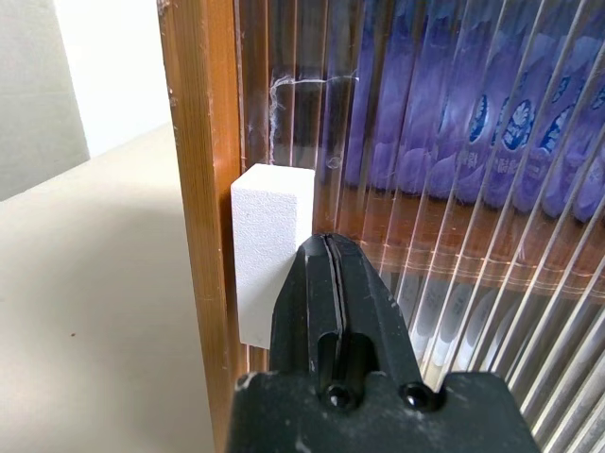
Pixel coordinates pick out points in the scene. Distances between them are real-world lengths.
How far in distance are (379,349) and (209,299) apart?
0.06 metres

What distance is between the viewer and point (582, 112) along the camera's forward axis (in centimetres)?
9.2

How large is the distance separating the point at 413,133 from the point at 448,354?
7.6 centimetres

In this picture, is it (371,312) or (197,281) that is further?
(197,281)

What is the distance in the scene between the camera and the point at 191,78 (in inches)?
3.48

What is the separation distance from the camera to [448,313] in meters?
0.12

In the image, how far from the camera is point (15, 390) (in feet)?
0.69

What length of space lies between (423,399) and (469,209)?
0.223 feet

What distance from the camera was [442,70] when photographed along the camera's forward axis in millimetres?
104

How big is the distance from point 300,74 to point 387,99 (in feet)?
0.08

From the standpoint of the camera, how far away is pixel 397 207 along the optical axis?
4.41 inches

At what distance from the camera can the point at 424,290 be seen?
12.2 cm

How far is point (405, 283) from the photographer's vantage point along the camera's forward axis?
123 mm

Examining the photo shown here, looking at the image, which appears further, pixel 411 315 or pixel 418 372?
pixel 411 315

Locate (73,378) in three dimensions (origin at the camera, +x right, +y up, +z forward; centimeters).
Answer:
(-13.4, -8.8, 21.6)

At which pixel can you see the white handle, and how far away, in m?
[271, 235], 0.100 m

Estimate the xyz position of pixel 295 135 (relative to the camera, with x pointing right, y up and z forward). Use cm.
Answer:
(-0.2, 2.7, 10.9)

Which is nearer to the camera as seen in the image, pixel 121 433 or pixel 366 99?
pixel 366 99
